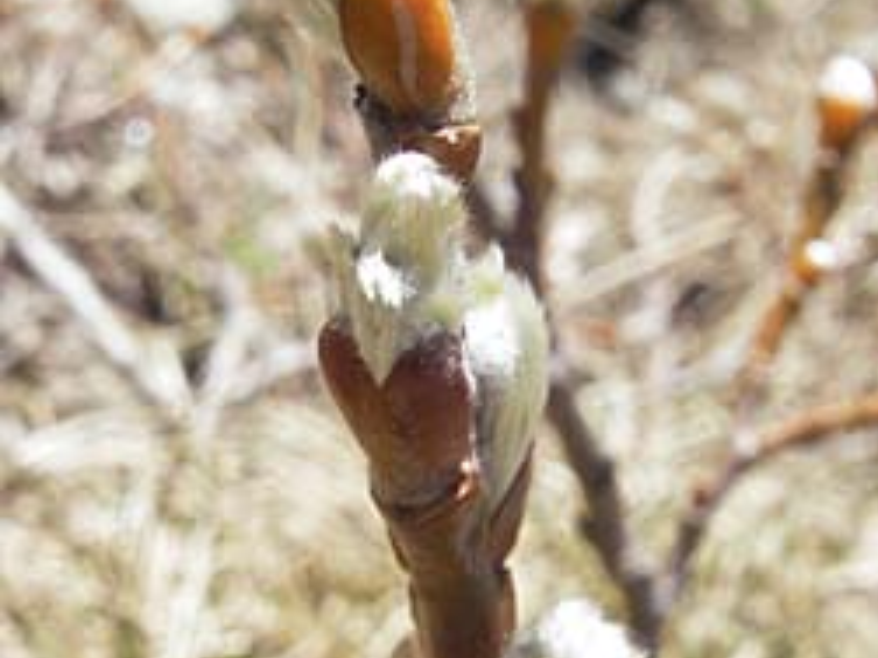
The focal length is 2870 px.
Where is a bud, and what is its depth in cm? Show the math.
Location: (445, 299)
Opposite edges: (376, 173), (526, 456)
Span in the image = √((526 − 376)² + (456 − 173)²) = 320 px
Physical span ≈ 1.3 cm
Distance = focal length × physical span / span in the image = 2870 × 1.3 / 320 = 11.7 cm
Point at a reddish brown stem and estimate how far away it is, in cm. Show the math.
Location: (795, 271)
Opposite edges: (743, 404), (841, 152)
Span in the image = √((841 − 743)² + (404 − 152)²) = 270 px
Physical span ≈ 2.2 cm
Distance = focal length × physical span / span in the image = 2870 × 2.2 / 270 = 23.4 cm
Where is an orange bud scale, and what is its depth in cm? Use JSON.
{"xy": [400, 22], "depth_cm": 11.5}
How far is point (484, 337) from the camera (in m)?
0.12
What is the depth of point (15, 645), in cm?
33.9
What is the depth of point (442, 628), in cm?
13.2
